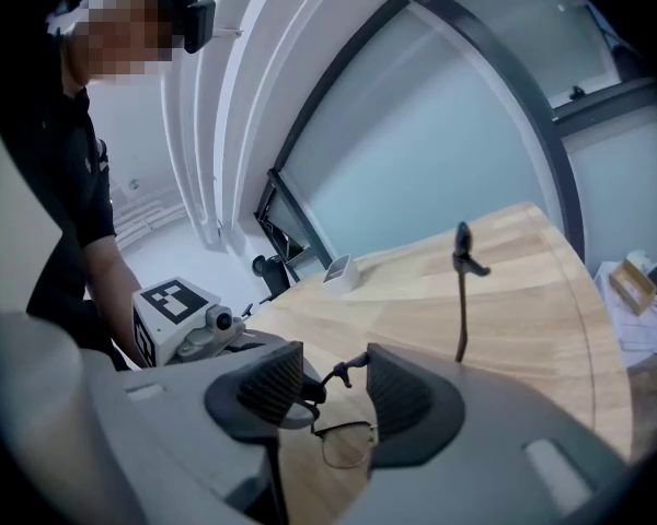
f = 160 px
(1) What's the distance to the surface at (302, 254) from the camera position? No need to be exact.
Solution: 2.0 metres.
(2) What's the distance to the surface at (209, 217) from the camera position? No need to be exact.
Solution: 2.0 metres.
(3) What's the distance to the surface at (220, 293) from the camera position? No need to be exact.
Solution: 2.6 metres.
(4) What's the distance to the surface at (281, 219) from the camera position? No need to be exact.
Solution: 2.2 metres.
